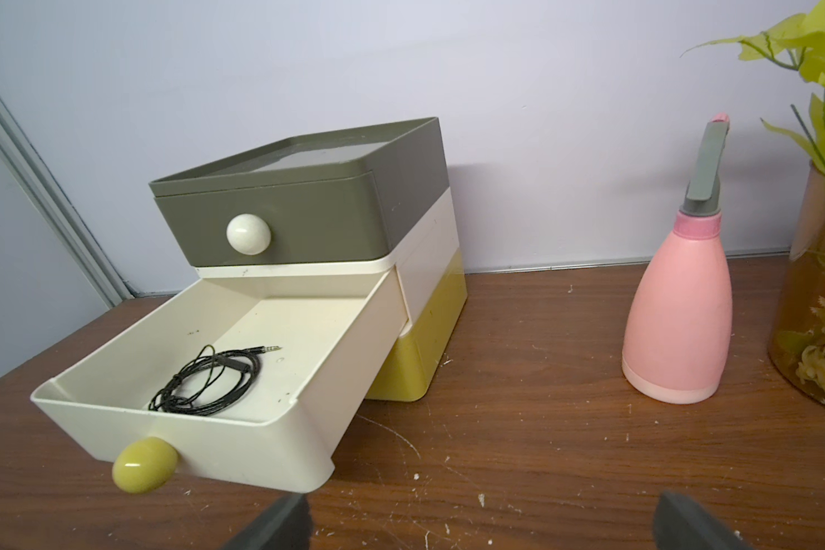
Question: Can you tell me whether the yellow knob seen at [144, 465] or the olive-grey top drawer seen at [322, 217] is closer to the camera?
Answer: yellow knob

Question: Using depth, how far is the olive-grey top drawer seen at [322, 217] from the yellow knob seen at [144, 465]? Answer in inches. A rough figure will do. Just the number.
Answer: 7

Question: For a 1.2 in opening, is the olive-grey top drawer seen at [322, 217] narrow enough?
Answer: No

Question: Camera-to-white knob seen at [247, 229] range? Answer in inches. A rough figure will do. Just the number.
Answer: 11

